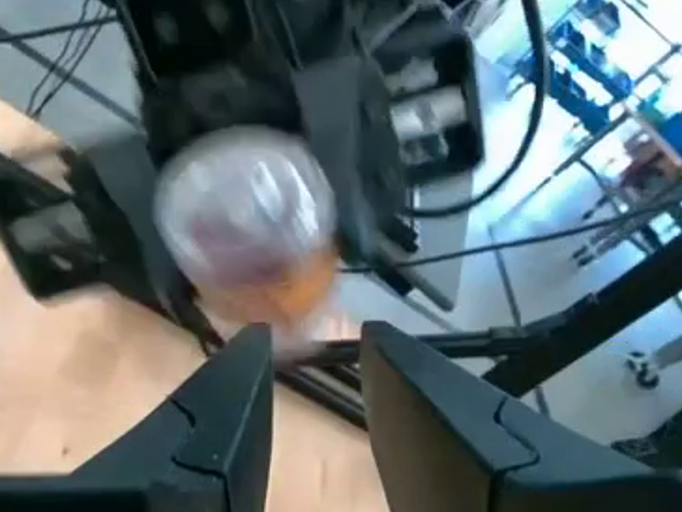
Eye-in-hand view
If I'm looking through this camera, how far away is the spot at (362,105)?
Around 8.0 inches.

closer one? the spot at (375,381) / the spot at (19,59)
The spot at (375,381).

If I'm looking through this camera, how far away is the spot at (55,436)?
Around 18.8 inches.

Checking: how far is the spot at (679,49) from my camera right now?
Around 177.9 inches.

